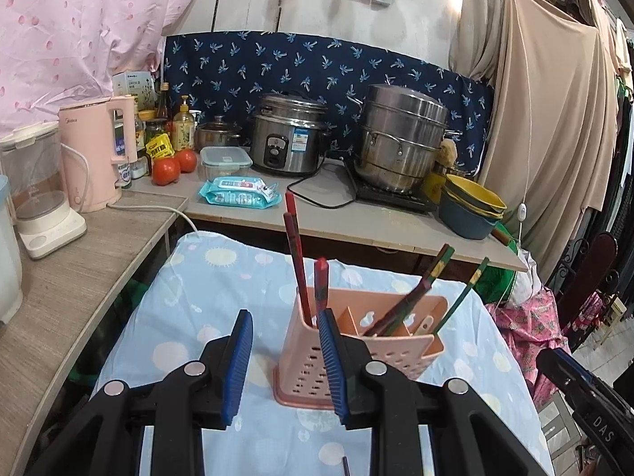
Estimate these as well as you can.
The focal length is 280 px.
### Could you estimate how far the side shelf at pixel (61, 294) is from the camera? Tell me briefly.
Maybe 30.3 centimetres.

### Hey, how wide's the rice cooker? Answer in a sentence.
I'd say 23.9 centimetres.

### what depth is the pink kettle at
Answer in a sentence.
It's 45.4 centimetres away.

